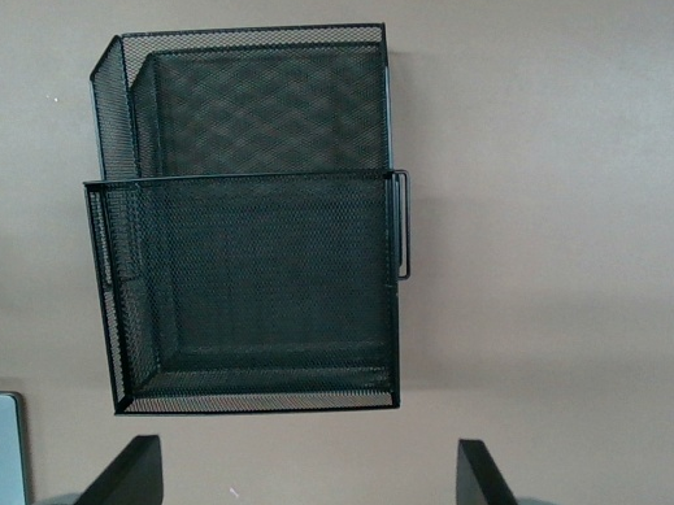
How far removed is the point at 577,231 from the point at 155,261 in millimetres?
452

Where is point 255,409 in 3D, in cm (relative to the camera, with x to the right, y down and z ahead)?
(-6.9, 13.3, 42.1)

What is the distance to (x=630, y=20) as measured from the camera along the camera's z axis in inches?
20.08

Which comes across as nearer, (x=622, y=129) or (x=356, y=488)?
(x=622, y=129)

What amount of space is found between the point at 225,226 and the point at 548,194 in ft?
1.150

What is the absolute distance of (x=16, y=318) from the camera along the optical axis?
0.579 metres

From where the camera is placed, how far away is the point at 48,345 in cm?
58.2

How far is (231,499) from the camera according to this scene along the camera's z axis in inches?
23.61

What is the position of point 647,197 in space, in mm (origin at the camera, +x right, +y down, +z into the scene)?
(334, -59, 532)

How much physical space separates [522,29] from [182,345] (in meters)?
0.497

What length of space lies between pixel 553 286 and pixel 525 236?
65 millimetres

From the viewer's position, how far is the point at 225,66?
0.530 m

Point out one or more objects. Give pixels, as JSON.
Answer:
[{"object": "mesh basket", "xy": [251, 214]}]

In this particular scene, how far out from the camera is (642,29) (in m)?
0.511

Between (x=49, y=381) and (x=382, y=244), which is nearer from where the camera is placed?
(x=382, y=244)

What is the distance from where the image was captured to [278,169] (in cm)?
54.4

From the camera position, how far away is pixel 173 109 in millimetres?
537
